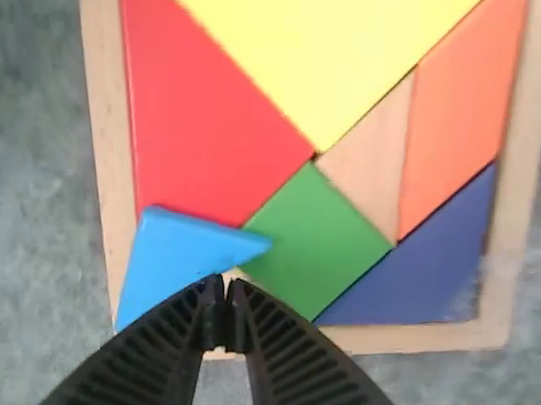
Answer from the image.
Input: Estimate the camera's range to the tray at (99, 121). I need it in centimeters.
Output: 12.6 centimeters
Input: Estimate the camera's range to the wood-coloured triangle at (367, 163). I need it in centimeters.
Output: 13.8 centimeters
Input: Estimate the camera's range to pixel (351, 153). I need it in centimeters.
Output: 13.6 centimeters
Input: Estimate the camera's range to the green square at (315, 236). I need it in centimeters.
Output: 14.0 centimeters
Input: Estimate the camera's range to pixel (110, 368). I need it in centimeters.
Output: 9.0 centimeters
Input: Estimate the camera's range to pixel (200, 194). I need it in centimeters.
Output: 13.5 centimeters
